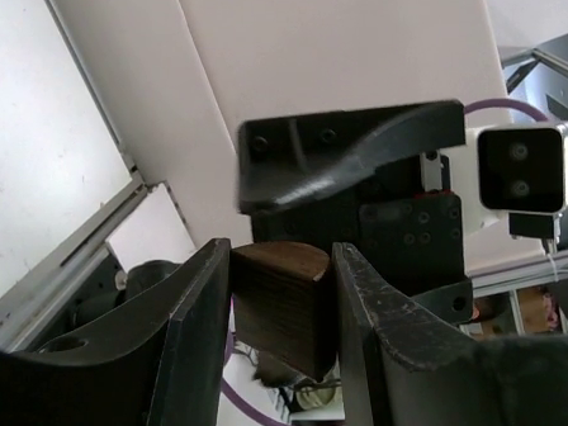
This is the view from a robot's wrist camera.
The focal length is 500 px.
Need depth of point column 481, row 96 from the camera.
675 mm.
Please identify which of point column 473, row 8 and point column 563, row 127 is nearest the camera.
Point column 563, row 127.
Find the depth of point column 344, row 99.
702 mm.
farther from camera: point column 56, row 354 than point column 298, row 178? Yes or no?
No.
